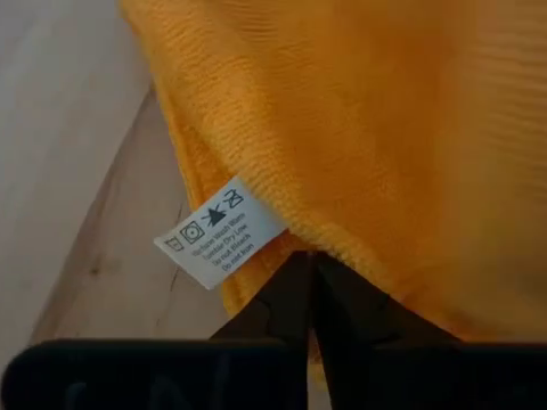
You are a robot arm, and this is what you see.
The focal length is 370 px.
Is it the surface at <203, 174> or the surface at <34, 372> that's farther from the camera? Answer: The surface at <203, 174> is the more distant one.
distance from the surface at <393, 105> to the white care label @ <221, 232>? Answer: My estimate is 6.5 centimeters.
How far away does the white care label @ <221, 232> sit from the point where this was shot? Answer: About 10.1 centimeters from the camera.
